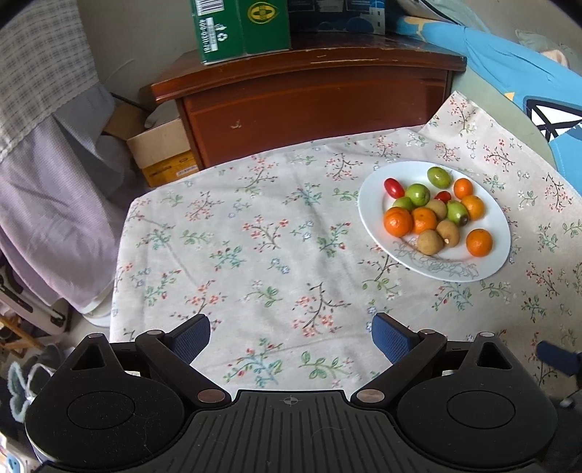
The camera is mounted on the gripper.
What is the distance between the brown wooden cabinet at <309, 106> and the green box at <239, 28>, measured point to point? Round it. Looks like 16 centimetres.
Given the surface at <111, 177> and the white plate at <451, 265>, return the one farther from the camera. The surface at <111, 177>, it's more distant.
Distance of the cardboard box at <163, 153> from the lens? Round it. About 47 centimetres from the camera.
